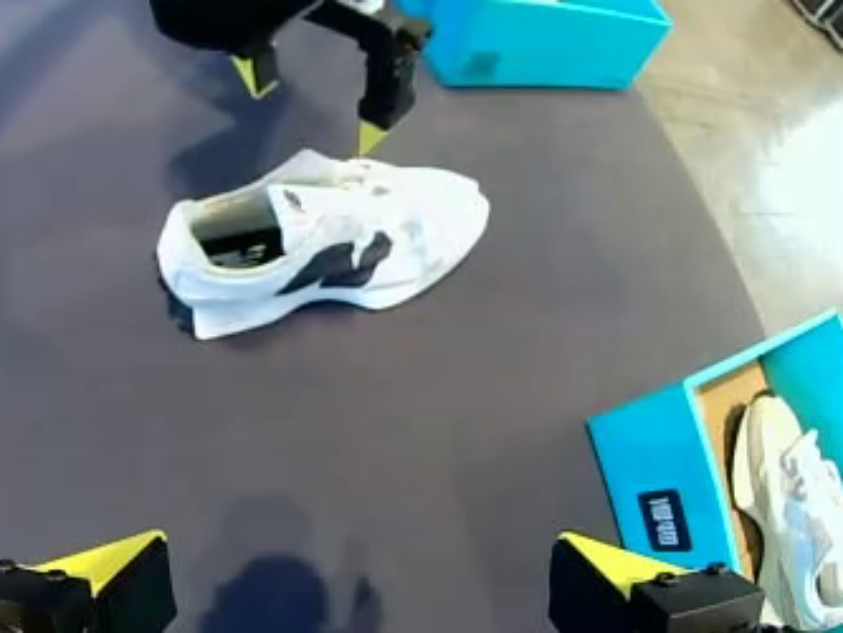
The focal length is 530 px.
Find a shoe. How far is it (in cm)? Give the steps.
Pixel: (360, 231)
Edge pixels: (308, 150), (334, 299)
Span in pixels = sqrt((334 - 308)**2 + (299 - 150)**2) = 151 px
Physical span ~ 12.2 cm
Distance from the camera = focal length * physical span / span in pixels = 530 * 12.2 / 151 = 42.8 cm
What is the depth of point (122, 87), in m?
0.504
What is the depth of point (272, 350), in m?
0.443
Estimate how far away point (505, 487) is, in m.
0.439
